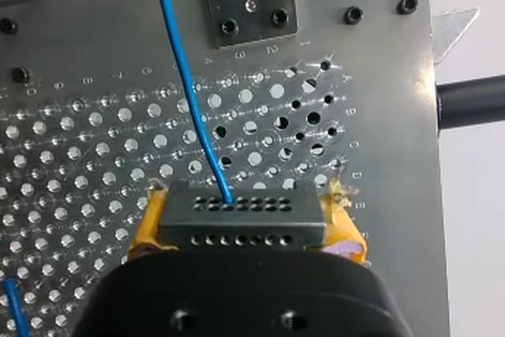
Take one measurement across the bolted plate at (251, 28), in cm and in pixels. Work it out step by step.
True span ≈ 5.3 cm
Edges: (208, 24), (296, 24)
Span in the image = 296 - 208 = 88 px
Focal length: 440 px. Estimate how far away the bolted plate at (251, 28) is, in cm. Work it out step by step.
Distance = focal length × true span / span in the image = 440 × 5.3 / 88 = 26.5 cm
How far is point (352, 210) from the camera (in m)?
0.285
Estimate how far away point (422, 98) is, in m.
0.265
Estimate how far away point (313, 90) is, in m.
0.271
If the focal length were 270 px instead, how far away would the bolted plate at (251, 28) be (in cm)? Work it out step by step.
Distance = focal length × true span / span in the image = 270 × 5.3 / 88 = 16.3 cm
